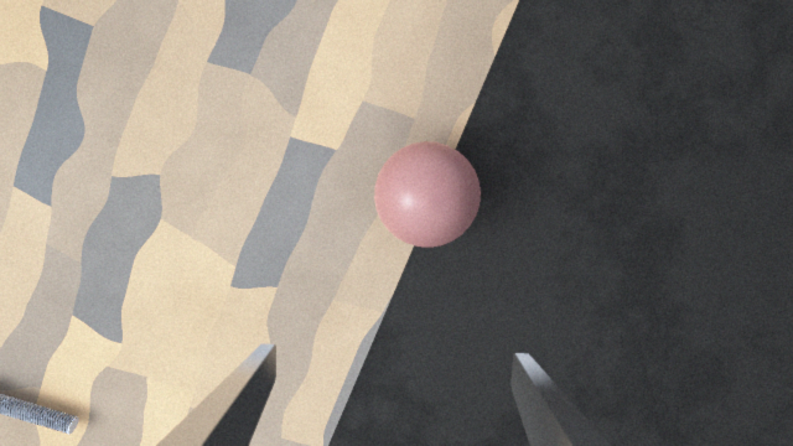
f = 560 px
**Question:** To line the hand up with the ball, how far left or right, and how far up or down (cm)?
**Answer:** right by 1.0, then up by 3.9

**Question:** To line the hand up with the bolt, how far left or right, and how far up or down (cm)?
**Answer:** left by 15.7, then down by 6.2

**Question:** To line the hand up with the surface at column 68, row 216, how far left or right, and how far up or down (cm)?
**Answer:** left by 13.8, then up by 2.4

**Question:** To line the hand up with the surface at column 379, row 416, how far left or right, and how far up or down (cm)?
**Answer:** left by 0.8, then down by 6.8

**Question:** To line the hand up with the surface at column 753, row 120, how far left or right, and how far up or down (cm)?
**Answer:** right by 14.3, then up by 6.4

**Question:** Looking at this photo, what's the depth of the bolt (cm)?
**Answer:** 24.4

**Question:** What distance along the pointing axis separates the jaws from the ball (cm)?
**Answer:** 5.1

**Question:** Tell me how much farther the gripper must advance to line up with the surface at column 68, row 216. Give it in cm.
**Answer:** 9.0

